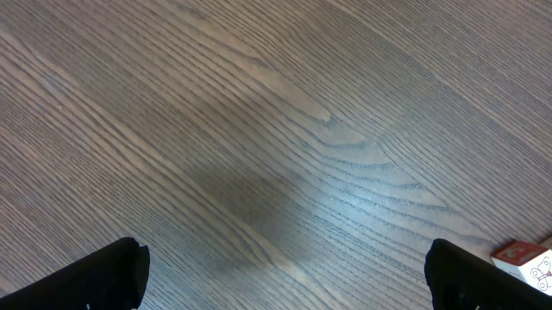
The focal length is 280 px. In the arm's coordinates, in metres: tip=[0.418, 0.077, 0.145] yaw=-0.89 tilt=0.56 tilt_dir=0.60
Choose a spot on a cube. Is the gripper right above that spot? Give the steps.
Cube: pixel (522, 258)
Spot straight below the gripper: (268, 211)
Gap right in the image ≈ 0.206 m
Gap up in the image ≈ -0.035 m
Image right, in the arm's axes = (cos(yaw), sin(yaw)) = (cos(-0.89), sin(-0.89)) = (0.629, -0.777)
Image up, in the arm's axes = (-sin(yaw), cos(yaw)) = (0.777, 0.629)
Move = gap right * image right + gap up * image up = 0.206 * (0.629, -0.777) + (-0.035) * (0.777, 0.629) = (0.102, -0.182) m
New position = tip + move = (0.418, 0.077) + (0.102, -0.182) = (0.520, -0.105) m
Distance to move = sqrt(0.102^2 + (-0.182)^2) = 0.209 m
Lined up (within 0.02 m)? 0.209 >= 0.02, so no
